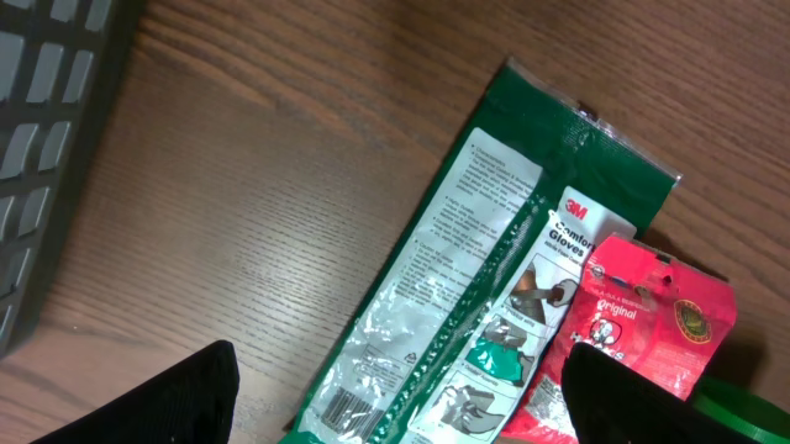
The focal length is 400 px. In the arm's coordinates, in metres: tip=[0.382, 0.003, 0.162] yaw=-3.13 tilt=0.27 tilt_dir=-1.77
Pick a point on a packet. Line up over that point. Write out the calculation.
Packet: at (544, 184)
Where the gripper would land: (381, 224)
Gap right in the image ~ 0.102 m
Gap up in the image ~ 0.028 m
Image right, in the arm's axes = (cos(yaw), sin(yaw)) = (cos(-3.13), sin(-3.13)) = (-1.000, -0.012)
Image up, in the arm's axes = (-sin(yaw), cos(yaw)) = (0.012, -1.000)
Move = gap right * image right + gap up * image up = 0.102 * (-1.000, -0.012) + 0.028 * (0.012, -1.000) = (-0.102, -0.029) m
New position = tip + move = (0.382, 0.003) + (-0.102, -0.029) = (0.280, -0.026) m
Length of the move = sqrt((-0.102)**2 + (-0.029)**2) = 0.106 m
Lined up to begin with (within 0.02 m)? 0.106 >= 0.02, so no
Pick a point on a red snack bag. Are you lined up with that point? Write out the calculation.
Red snack bag: at (651, 312)
Where the gripper would land: (381, 224)
Gap right in the image ~ 0.168 m
Gap up in the image ~ -0.050 m
Image right, in the arm's axes = (cos(yaw), sin(yaw)) = (cos(-3.13), sin(-3.13)) = (-1.000, -0.012)
Image up, in the arm's axes = (-sin(yaw), cos(yaw)) = (0.012, -1.000)
Move = gap right * image right + gap up * image up = 0.168 * (-1.000, -0.012) + (-0.050) * (0.012, -1.000) = (-0.169, 0.048) m
New position = tip + move = (0.382, 0.003) + (-0.169, 0.048) = (0.213, 0.051) m
Length of the move = sqrt((-0.169)**2 + 0.048**2) = 0.176 m
Lined up (within 0.02 m)? 0.176 >= 0.02, so no
